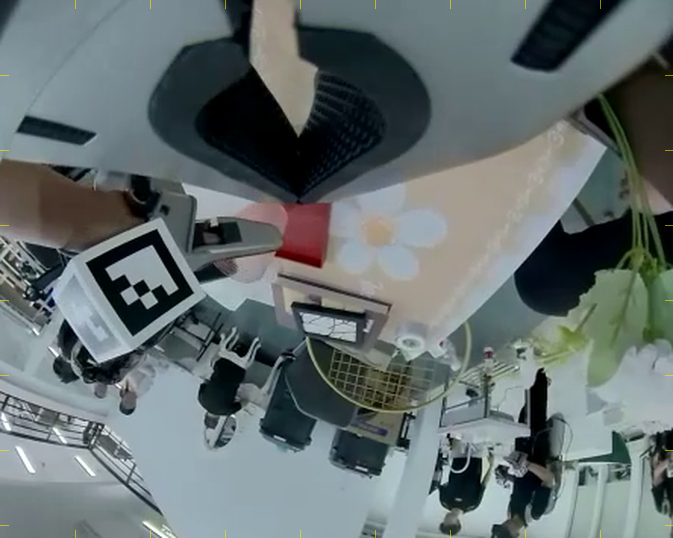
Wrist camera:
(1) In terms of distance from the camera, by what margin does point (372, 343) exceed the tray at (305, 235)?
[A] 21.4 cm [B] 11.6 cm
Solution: [B] 11.6 cm
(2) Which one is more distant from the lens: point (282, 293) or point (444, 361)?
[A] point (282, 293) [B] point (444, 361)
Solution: [B] point (444, 361)
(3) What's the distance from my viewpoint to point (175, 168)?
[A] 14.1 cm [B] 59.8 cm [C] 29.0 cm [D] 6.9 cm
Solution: [D] 6.9 cm
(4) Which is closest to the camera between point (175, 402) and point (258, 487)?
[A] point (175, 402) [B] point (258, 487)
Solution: [B] point (258, 487)
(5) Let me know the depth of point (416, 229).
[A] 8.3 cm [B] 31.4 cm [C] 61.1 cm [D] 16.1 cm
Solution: [B] 31.4 cm
